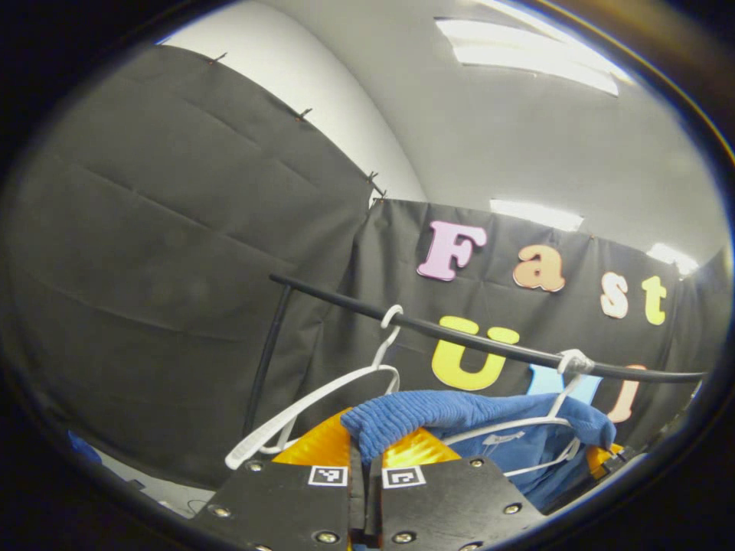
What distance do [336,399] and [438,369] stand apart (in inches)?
17.84

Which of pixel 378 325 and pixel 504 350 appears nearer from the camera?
pixel 504 350

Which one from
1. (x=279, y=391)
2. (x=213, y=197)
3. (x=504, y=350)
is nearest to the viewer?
(x=504, y=350)

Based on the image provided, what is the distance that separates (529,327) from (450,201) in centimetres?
214.6

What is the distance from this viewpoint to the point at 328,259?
110.0 cm

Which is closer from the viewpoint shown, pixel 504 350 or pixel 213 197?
pixel 504 350

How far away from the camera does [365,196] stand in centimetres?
128.5

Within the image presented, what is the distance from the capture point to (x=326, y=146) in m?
1.044

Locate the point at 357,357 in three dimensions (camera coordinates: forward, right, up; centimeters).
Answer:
(96.2, -4.1, -38.4)

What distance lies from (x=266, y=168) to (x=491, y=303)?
3.572ft

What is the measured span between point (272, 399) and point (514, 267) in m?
1.235

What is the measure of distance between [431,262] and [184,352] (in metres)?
1.071

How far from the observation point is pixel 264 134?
0.779 m

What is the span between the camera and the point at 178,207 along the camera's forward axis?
22.87 inches

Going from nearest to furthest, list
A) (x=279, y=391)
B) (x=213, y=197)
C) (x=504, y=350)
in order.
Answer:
(x=504, y=350), (x=213, y=197), (x=279, y=391)

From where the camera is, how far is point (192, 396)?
63.2 cm

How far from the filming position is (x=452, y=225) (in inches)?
42.80

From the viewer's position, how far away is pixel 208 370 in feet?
2.274

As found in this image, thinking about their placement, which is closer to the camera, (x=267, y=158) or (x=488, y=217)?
(x=267, y=158)

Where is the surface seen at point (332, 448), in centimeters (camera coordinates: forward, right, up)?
(8.2, -1.5, -8.7)

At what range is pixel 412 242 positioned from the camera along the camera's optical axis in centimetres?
111.9

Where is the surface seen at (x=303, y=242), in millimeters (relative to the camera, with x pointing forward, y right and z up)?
(1003, -270, 158)

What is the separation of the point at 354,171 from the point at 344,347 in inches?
40.06
